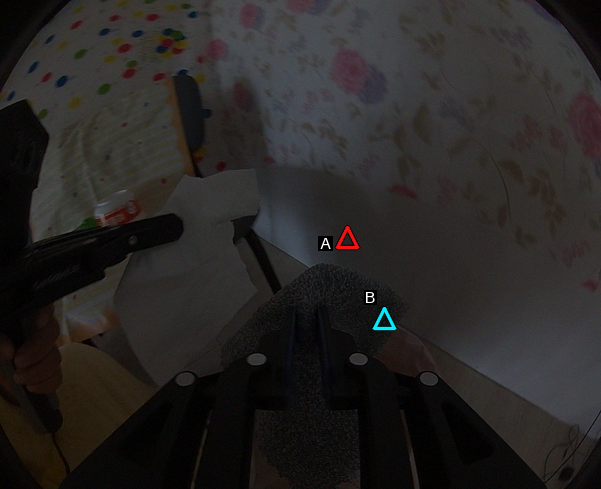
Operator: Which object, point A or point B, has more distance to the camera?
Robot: Point A
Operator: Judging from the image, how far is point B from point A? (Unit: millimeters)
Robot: 538 millimeters
